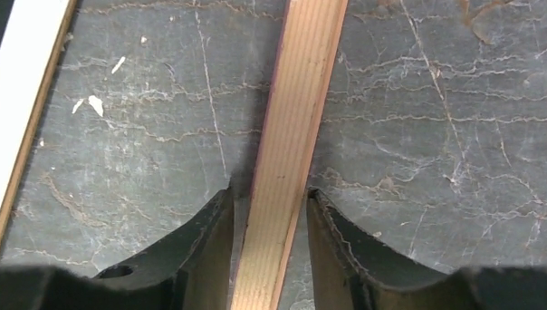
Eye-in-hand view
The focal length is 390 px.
Question: Estimate the camera's range to point (411,43). Tell me briefly.
Answer: Somewhere near 14.2 cm.

Question: Which of point (315,225) or point (209,197) is the shorter distance from the camera? Tell me briefly.
Answer: That's point (315,225).

Question: Let me check the distance from point (482,233) to point (397,231). Tell me briefly.
Answer: It comes to 3.7 cm.

Question: distance from point (183,87) to point (10,247)? Tell me briefly.
Answer: Just about 9.9 cm.

Question: Measure the straight-line distance from point (315,225) to point (209,197). Tell me briefly.
Answer: It's about 4.9 cm.

Question: Would you say point (397,231) lies more than 10 cm from where the camera is? Write 1 for yes and 0 for no.
Answer: 1

Question: i need the depth for point (482,233)
Tell me briefly.
Answer: Approximately 16.6 cm.

